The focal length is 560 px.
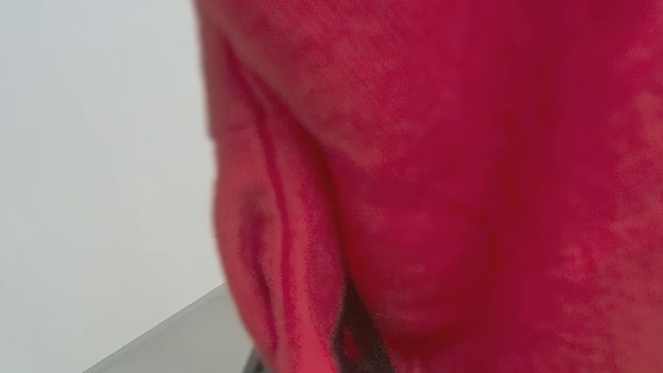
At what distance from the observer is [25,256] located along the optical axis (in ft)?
2.046

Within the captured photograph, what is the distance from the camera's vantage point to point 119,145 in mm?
673

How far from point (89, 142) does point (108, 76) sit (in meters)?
0.080

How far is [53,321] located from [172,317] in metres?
0.197

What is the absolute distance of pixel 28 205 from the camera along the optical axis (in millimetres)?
613

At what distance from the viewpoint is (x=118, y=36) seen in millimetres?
630

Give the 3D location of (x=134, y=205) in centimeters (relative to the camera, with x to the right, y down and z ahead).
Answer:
(-25.7, 2.5, 71.5)

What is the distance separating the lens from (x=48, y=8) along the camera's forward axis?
1.889ft

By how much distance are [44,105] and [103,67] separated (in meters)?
0.078

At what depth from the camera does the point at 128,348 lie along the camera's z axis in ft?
2.567

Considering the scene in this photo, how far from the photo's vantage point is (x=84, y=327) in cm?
70.1

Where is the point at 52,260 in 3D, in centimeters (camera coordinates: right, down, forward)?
(-33.9, 8.9, 65.0)

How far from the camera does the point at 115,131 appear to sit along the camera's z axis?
0.663 m

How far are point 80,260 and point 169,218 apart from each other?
0.134 m

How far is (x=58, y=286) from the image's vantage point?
66.0 centimetres

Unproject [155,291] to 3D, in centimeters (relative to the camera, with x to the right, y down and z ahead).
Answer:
(-25.2, 15.0, 77.1)

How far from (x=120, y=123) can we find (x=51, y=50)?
11.2 cm
